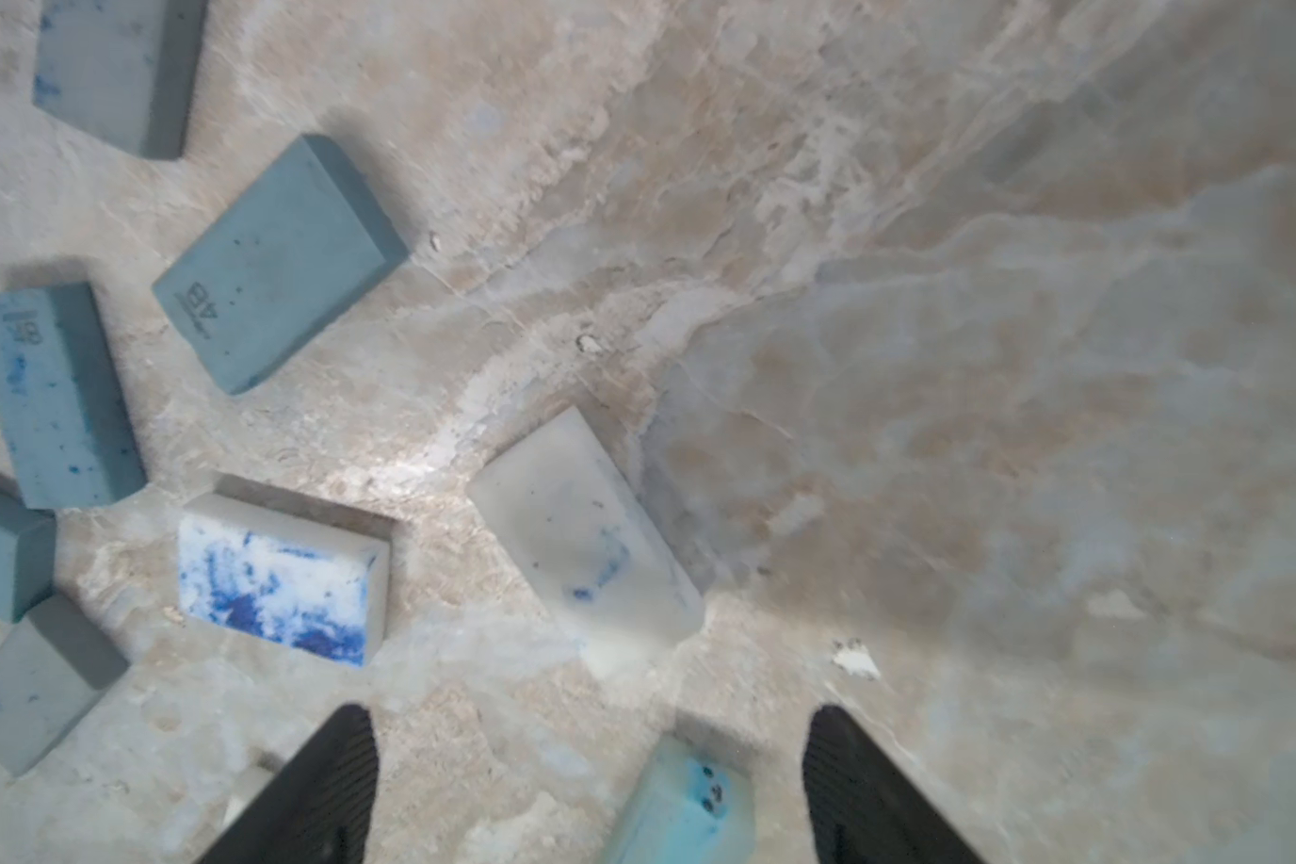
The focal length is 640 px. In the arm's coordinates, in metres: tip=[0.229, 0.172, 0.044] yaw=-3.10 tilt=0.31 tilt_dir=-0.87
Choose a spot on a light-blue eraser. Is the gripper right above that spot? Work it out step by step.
Light-blue eraser: pixel (672, 843)
Going straight down, the gripper lands at: (625, 644)
Error right in the picture: about 0.009 m
Error up in the picture: about -0.037 m
Picture right, in the arm's axes = (cos(yaw), sin(yaw)) = (cos(-3.10), sin(-3.10)) = (-0.999, -0.042)
Picture up, in the arm's axes = (-sin(yaw), cos(yaw)) = (0.042, -0.999)
Move = error right * picture right + error up * picture up = 0.009 * (-0.999, -0.042) + (-0.037) * (0.042, -0.999) = (-0.011, 0.037) m
Target = tip + move = (0.229, 0.172) + (-0.011, 0.037) = (0.218, 0.209) m
Distance to move = sqrt((-0.011)^2 + 0.037^2) = 0.039 m
Lined up (within 0.02 m)? 0.039 >= 0.02, so no
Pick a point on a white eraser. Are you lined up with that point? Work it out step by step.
White eraser: pixel (582, 539)
Going straight down, the gripper lands at: (625, 644)
Error right in the picture: about -0.008 m
Error up in the picture: about 0.019 m
Picture right, in the arm's axes = (cos(yaw), sin(yaw)) = (cos(-3.10), sin(-3.10)) = (-0.999, -0.042)
Picture up, in the arm's axes = (-sin(yaw), cos(yaw)) = (0.042, -0.999)
Move = error right * picture right + error up * picture up = -0.008 * (-0.999, -0.042) + 0.019 * (0.042, -0.999) = (0.009, -0.019) m
Target = tip + move = (0.229, 0.172) + (0.009, -0.019) = (0.238, 0.153) m
Distance to move = sqrt(0.009^2 + (-0.019)^2) = 0.021 m
Lined up (within 0.02 m)? 0.021 >= 0.02, so no
